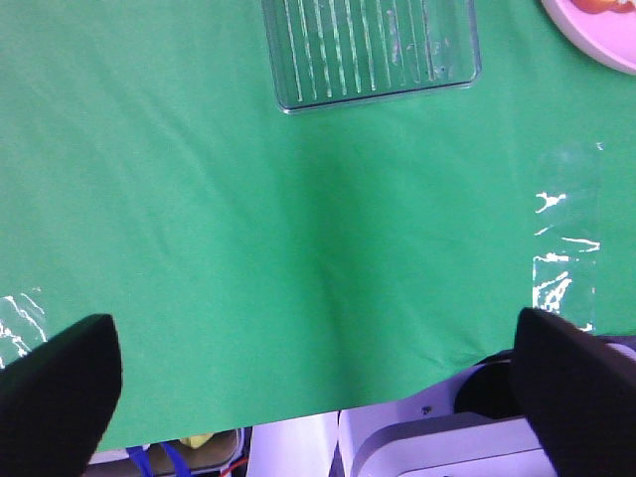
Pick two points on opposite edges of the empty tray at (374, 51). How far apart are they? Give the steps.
Actual size ≈ 15.5 cm
Opposite edges: (269, 57), (476, 29)
Size in the image = √((476 − 269)² + (57 − 29)²) = 209 px
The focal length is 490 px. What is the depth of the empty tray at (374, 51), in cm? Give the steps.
Depth = focal length × actual size ÷ size in the image = 490 × 15.5 ÷ 209 = 36.3 cm
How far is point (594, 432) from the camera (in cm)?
9.1
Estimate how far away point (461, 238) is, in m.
0.38
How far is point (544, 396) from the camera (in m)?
0.11
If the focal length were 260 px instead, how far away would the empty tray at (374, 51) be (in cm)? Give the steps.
Depth = focal length × actual size ÷ size in the image = 260 × 15.5 ÷ 209 = 19.3 cm
